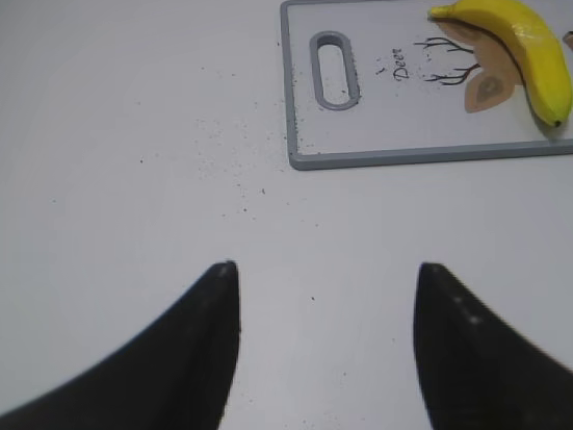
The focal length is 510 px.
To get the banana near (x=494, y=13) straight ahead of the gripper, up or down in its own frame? To aim directly at the banana near (x=494, y=13), the end effector must shift, in its own frame, up.
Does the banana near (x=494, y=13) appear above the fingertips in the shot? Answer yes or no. Yes.
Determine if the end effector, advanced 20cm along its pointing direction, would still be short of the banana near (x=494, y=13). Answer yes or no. Yes
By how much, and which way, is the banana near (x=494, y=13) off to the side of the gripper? The left/right displacement of the banana near (x=494, y=13) relative to the tool tip is 16.3cm right.
